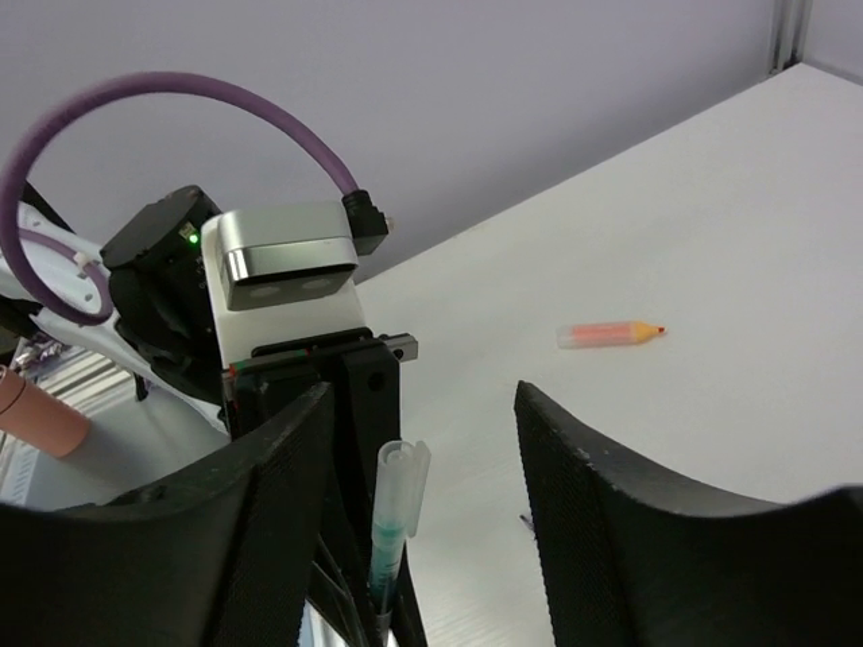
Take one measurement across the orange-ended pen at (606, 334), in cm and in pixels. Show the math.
Real size ~ 10.2 cm
Edges: (557, 338), (663, 330)
Size in the image = sqrt((663 - 557)**2 + (338 - 330)**2) = 106 px
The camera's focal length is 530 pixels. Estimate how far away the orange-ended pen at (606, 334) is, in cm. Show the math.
Distance from the camera = focal length * real size / size in the image = 530 * 10.2 / 106 = 51.0 cm
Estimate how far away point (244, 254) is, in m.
0.159
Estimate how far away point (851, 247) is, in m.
0.505
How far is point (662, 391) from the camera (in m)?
0.478
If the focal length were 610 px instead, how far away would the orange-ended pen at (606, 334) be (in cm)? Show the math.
Distance from the camera = focal length * real size / size in the image = 610 * 10.2 / 106 = 58.7 cm
